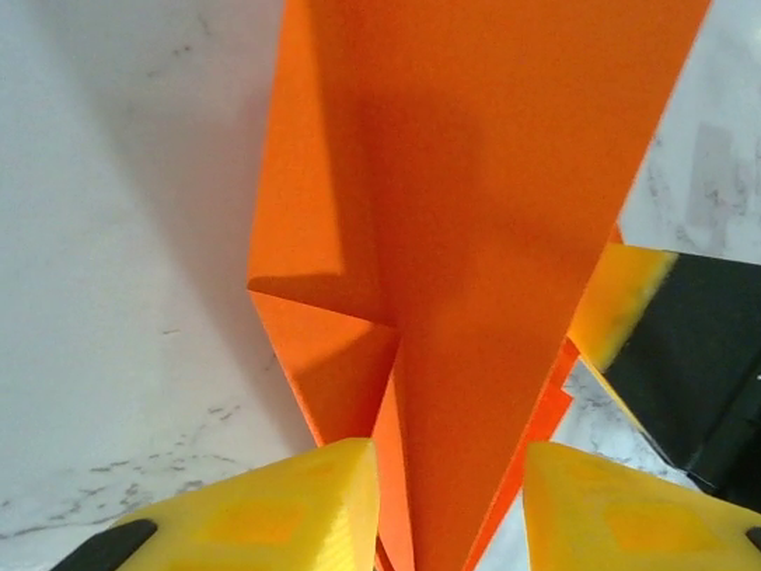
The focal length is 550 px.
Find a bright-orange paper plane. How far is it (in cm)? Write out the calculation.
Pixel: (465, 110)
Edge pixels: (259, 188), (576, 302)
Span in the image = √((576 − 259)² + (302 − 188)²) = 337 px
Real span ≈ 6.5 cm
Distance from the camera = focal length × real span / span in the image = 550 × 6.5 / 337 = 10.6 cm
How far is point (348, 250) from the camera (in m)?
0.120
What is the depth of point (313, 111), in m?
0.109
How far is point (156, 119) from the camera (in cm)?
10.0
